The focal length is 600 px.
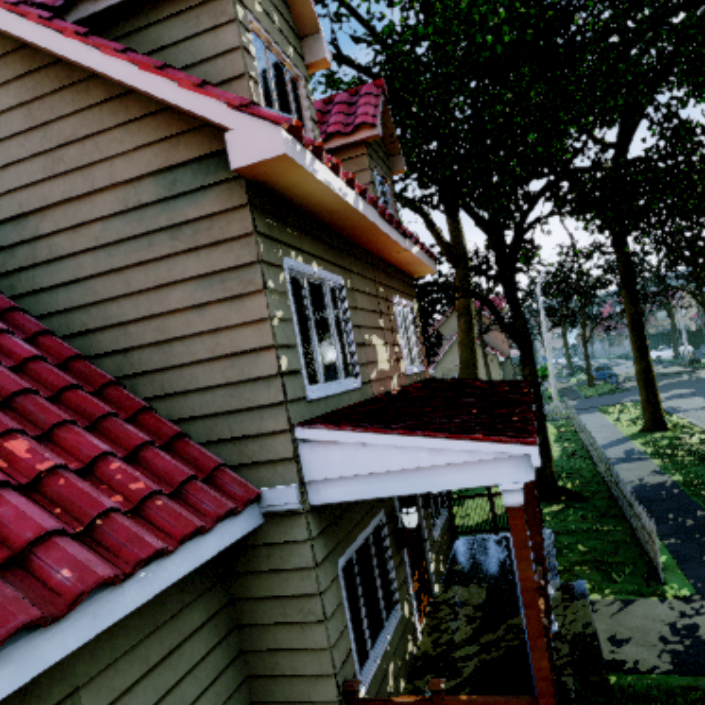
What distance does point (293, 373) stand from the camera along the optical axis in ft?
18.4

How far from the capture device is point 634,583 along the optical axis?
10.1 m

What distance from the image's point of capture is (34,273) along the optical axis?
6021mm

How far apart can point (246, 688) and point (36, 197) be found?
5135 mm

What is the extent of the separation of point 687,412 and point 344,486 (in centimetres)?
2811

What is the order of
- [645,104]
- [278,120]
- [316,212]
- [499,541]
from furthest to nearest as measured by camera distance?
1. [499,541]
2. [645,104]
3. [316,212]
4. [278,120]

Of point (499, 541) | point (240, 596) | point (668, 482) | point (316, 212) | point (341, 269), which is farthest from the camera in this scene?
point (668, 482)

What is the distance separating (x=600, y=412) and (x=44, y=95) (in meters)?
32.4

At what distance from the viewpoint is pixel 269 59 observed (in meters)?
6.72

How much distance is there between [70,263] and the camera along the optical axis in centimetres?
590

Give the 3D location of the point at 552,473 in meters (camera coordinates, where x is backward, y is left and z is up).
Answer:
(-16.21, -5.40, -3.32)

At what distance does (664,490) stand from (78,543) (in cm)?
1569

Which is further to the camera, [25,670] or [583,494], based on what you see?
[583,494]

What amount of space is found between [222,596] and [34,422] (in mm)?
2276

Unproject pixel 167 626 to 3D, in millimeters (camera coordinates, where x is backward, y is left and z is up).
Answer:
(-4518, 1446, -2152)

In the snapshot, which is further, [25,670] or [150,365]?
[150,365]

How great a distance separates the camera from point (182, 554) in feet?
13.4

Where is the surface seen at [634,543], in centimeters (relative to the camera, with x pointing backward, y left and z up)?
(-1204, -569, -389)

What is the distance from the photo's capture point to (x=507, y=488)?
4.83m

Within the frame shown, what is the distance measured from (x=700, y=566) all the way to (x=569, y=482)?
6987mm

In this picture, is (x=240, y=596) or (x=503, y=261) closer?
(x=240, y=596)

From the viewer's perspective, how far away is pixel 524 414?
6520 mm

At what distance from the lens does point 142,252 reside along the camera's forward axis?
18.6ft
